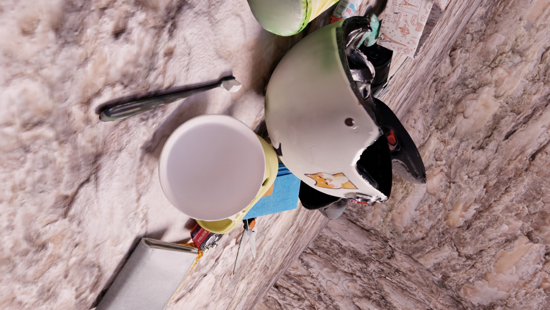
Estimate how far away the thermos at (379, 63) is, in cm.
89.5
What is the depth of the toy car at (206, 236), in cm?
68.5
